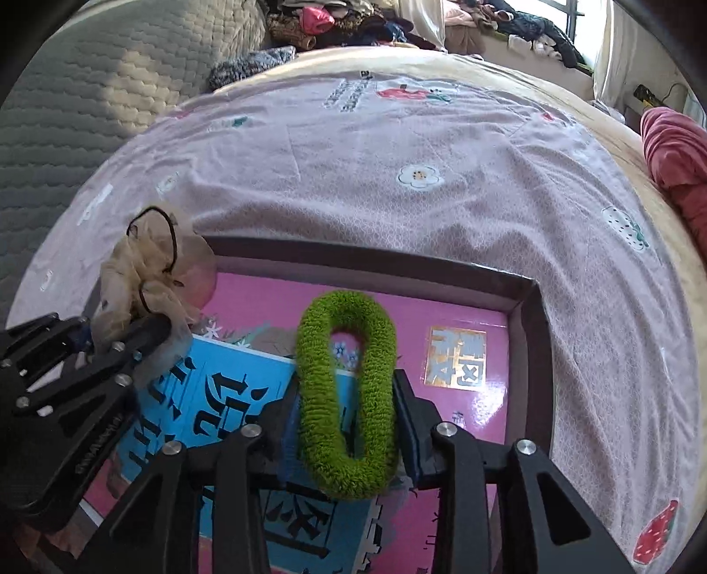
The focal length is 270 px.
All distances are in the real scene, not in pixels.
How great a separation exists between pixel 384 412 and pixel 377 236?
109mm

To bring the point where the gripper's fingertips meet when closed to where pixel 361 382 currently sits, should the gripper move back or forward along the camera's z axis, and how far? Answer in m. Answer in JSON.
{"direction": "back", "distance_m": 0.027}

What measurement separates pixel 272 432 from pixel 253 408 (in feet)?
0.208

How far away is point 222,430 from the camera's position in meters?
0.122

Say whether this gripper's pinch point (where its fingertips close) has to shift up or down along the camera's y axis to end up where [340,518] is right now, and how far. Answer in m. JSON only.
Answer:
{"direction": "down", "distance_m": 0.062}

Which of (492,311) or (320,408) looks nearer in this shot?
(320,408)

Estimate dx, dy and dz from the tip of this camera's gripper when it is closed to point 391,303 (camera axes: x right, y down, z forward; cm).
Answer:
(2.1, -4.0, 1.6)

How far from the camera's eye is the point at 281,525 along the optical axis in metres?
0.098

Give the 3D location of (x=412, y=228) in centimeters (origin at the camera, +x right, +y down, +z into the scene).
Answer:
(3.9, -5.2, 16.6)

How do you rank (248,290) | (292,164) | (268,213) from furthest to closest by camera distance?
(292,164)
(268,213)
(248,290)

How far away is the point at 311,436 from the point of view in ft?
0.288

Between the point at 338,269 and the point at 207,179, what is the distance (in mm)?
189

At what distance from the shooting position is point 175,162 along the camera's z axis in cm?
26.0

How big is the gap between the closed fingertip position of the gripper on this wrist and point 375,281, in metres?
0.055

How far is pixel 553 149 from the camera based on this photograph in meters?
0.219

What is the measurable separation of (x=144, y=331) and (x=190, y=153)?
276 mm

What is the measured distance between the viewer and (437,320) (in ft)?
0.456

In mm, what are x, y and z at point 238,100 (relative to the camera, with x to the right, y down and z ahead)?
(-208, -386, 360)

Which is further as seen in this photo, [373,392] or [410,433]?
[373,392]

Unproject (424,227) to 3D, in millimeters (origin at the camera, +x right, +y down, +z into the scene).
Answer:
(48, -53, 165)

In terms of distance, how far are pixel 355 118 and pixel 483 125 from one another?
0.154 m

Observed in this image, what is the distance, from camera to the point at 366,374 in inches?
4.09

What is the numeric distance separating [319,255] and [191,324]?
0.093 meters

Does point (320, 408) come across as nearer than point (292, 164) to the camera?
Yes

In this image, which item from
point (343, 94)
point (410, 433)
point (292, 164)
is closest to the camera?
point (410, 433)

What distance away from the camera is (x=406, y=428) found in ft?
0.250

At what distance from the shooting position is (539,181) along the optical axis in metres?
0.179
